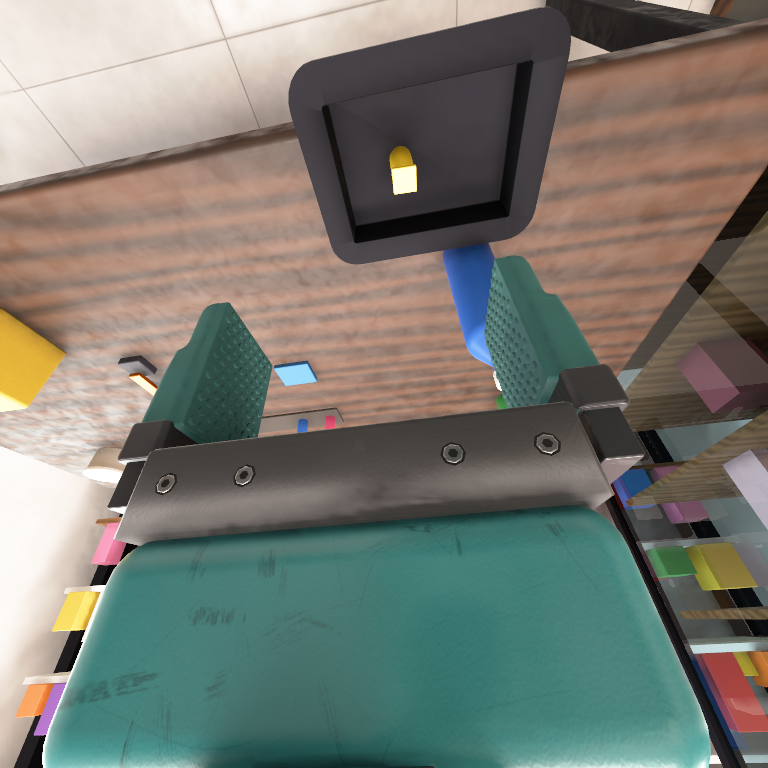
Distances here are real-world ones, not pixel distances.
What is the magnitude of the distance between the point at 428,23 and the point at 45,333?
1.16 m

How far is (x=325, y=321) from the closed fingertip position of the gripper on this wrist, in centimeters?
52.7

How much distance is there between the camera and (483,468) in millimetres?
60

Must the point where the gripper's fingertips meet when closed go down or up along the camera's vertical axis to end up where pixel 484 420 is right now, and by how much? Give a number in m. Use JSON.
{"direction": "down", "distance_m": 0.033}

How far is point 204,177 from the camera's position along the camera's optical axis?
0.42 meters

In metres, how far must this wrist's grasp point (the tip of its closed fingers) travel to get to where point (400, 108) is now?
0.38

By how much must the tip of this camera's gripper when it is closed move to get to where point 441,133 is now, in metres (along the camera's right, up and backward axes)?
(0.077, 0.281, -0.266)

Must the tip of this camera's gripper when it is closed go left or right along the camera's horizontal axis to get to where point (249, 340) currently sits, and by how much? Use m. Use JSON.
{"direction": "left", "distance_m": 0.047}

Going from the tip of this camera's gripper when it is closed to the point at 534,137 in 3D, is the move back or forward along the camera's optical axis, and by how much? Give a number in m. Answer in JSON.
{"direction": "forward", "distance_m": 0.235}

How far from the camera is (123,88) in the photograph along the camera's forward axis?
90.6 centimetres

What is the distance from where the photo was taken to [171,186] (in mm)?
430

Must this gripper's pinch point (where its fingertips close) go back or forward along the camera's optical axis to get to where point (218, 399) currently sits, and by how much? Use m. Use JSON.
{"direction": "back", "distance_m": 0.025}

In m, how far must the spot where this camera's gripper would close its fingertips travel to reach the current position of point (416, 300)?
0.50

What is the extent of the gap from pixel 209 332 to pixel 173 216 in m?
0.48

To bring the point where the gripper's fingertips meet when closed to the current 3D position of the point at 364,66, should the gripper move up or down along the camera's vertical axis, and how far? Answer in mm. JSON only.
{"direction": "up", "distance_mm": 280}

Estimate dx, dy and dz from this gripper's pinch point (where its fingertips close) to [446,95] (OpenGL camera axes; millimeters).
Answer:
(78, 302, -237)

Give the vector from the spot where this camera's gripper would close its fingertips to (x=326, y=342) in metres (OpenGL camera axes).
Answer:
(-0.115, 0.062, -0.554)

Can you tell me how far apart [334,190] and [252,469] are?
420 mm

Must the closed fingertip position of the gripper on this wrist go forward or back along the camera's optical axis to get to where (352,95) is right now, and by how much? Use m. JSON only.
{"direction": "forward", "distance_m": 0.198}

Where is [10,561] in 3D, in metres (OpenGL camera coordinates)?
(-2.475, -1.176, -2.134)
